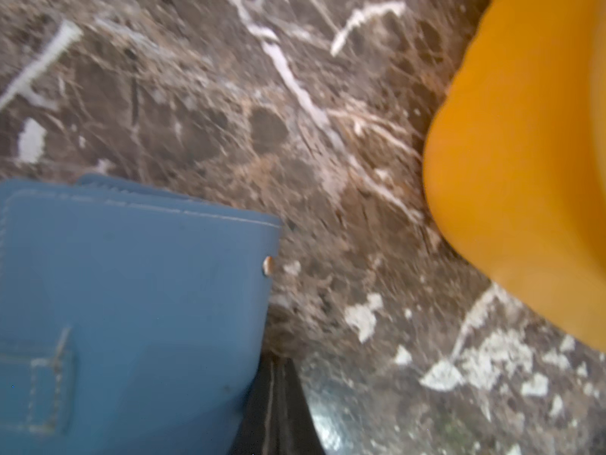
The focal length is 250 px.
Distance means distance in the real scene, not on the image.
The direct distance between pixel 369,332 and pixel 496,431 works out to 8 cm.
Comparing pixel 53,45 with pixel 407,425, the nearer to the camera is pixel 53,45.
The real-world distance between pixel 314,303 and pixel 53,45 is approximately 12 cm.
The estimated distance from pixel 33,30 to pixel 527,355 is 22 cm.
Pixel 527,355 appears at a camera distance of 12 cm.
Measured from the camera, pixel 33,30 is 7 cm away.
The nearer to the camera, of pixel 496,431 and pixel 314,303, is pixel 314,303.
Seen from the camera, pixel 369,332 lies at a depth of 10 cm.
